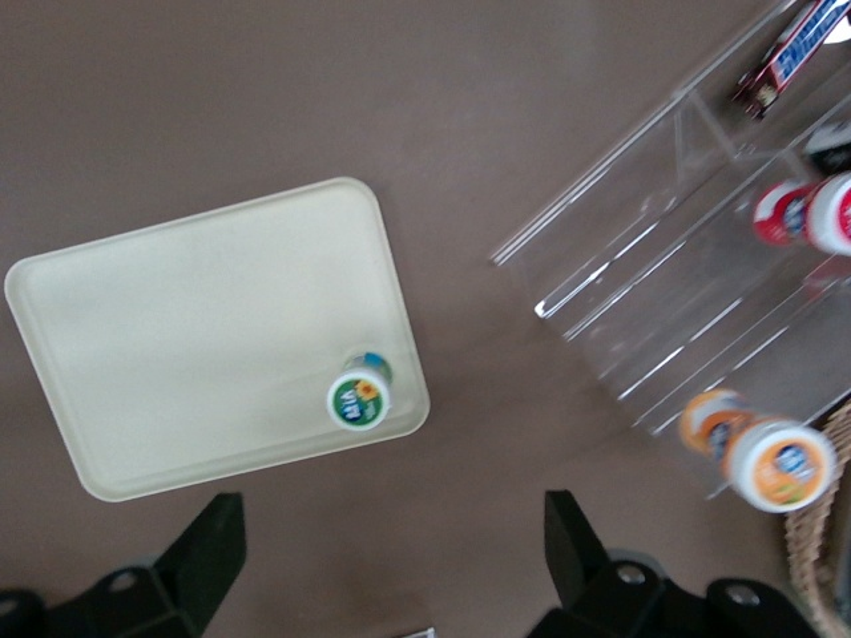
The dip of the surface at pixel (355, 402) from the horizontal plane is 2°.
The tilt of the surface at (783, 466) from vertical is 88°.
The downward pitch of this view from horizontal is 80°.
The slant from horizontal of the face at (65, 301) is 1°.
